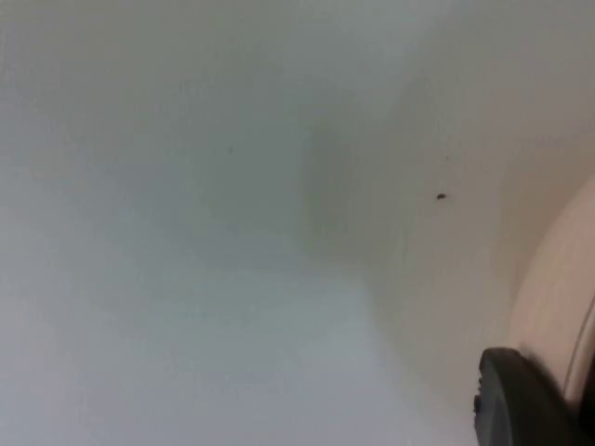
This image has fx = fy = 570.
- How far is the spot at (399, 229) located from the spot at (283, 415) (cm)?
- The Euclidean distance from the spot at (399, 229) to the spot at (283, 415) measures 6.4 cm.
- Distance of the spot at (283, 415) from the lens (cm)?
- Looking through the camera, the spot at (283, 415) is about 16.6 cm away.
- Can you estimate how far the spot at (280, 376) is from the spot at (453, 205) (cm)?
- The direct distance between the spot at (453, 205) and the spot at (280, 376) works out to 6.8 cm.
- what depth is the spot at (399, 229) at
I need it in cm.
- The spot at (399, 229) is at a depth of 15.5 cm.
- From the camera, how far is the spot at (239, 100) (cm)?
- The distance from the camera to the spot at (239, 100) is 14.1 cm.
